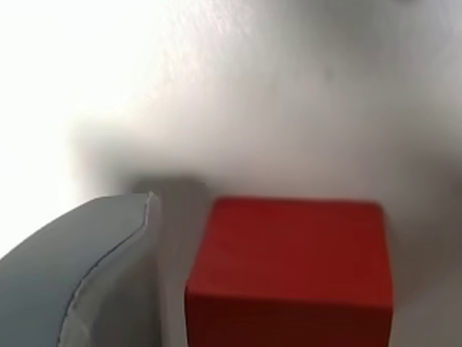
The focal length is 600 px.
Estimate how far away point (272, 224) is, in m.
0.14
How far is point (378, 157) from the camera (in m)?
0.14
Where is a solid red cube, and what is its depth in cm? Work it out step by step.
Pixel: (287, 300)
Edge pixels: (187, 317), (391, 323)
Size in pixels = sqrt((391 - 187)^2 + (323 - 317)^2) = 204 px
True size: about 3.9 cm
Distance from the camera = focal length * true size / size in pixels = 600 * 3.9 / 204 = 11.5 cm
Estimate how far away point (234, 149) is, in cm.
14.2
